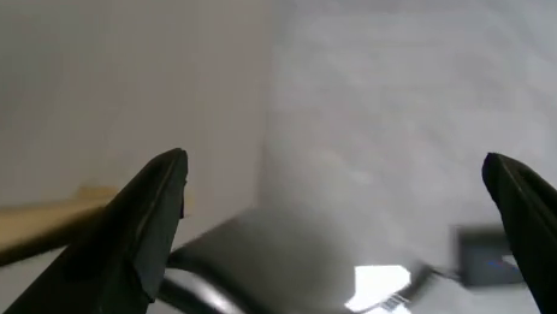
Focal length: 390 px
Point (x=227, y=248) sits 763 mm from the camera.
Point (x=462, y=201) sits 725 mm from the camera.
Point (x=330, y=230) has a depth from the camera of 747 mm.
